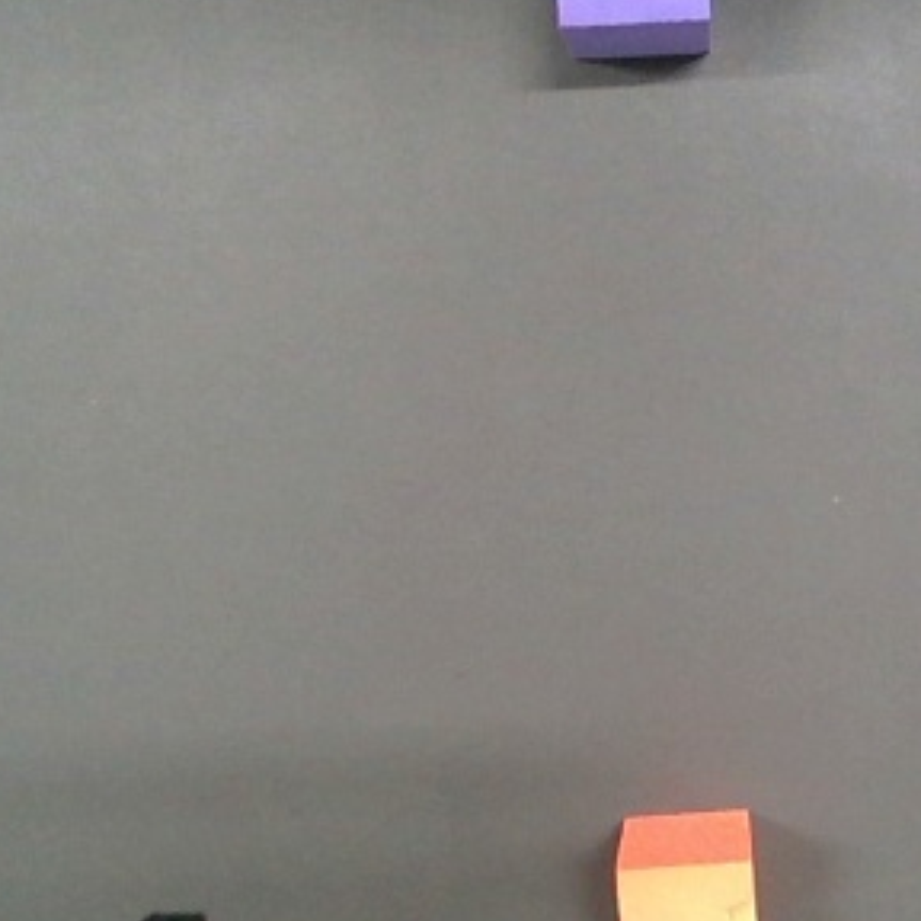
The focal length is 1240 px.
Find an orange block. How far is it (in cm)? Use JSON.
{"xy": [682, 865], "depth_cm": 54.7}
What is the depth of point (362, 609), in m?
0.596
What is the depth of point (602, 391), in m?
0.574
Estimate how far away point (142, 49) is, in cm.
56.5
